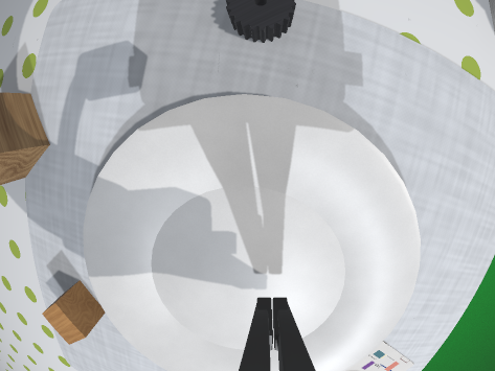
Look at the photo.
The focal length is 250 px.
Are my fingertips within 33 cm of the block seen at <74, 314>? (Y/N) Y
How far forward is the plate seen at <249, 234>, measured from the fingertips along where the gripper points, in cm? 1.8 cm
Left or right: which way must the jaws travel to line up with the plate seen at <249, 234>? left
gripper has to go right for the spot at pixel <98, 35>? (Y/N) N
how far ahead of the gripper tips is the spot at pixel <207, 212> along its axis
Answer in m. 0.018 m
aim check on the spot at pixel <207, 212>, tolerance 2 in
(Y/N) N
